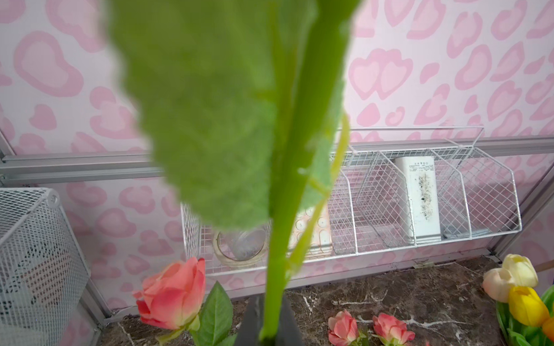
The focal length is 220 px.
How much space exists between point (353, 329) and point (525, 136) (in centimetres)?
55.9

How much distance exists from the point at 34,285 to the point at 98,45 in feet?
0.978

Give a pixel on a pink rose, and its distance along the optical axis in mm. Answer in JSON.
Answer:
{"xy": [169, 292], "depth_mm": 185}

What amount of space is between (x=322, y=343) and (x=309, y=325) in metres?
0.042

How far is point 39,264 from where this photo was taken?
280 mm

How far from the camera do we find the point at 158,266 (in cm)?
48.1

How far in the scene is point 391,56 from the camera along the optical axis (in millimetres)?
384

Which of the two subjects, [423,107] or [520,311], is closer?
[520,311]

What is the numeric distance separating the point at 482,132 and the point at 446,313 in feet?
1.389

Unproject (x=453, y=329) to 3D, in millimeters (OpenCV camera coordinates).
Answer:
(424, 353, 546)

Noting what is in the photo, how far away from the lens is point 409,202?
1.266ft

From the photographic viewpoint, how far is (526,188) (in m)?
0.669

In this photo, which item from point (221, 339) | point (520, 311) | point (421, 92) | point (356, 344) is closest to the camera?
point (221, 339)

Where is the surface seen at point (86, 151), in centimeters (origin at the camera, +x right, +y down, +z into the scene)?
(-29.1, -3.0, 32.9)

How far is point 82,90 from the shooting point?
29.3 centimetres

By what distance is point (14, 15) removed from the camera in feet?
0.793

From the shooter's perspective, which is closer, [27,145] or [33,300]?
[33,300]

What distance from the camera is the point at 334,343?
1.569 feet
